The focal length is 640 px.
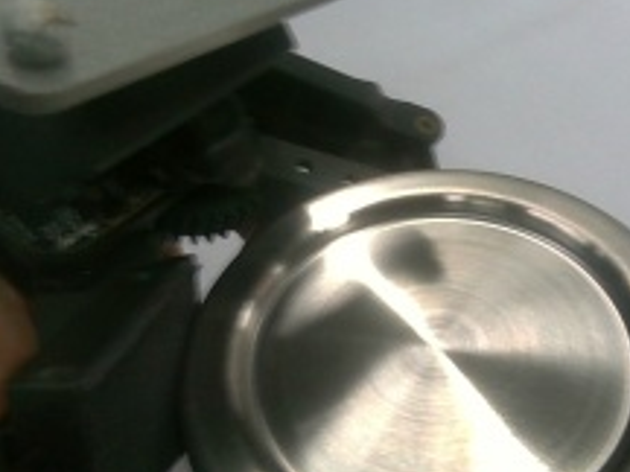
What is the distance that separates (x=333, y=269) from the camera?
88 mm

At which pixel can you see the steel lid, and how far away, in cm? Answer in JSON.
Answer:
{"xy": [444, 371], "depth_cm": 7.8}

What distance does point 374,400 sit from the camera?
0.077 meters

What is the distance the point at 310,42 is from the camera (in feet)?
1.373

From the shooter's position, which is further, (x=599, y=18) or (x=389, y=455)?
(x=599, y=18)

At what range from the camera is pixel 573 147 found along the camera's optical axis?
32.2cm

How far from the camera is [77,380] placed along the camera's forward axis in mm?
64

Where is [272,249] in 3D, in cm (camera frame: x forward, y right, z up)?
(9.0, -0.6, -0.2)

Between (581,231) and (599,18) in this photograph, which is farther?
(599,18)

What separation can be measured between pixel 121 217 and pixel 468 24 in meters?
0.360

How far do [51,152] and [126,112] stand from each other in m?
0.012

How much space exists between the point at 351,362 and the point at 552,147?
278mm

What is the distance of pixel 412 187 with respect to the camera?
0.309 feet

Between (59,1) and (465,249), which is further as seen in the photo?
(465,249)

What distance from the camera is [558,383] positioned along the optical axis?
0.248 feet

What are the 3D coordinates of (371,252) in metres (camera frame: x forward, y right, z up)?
(0.090, 0.008, -0.002)

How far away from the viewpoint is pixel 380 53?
0.402 metres
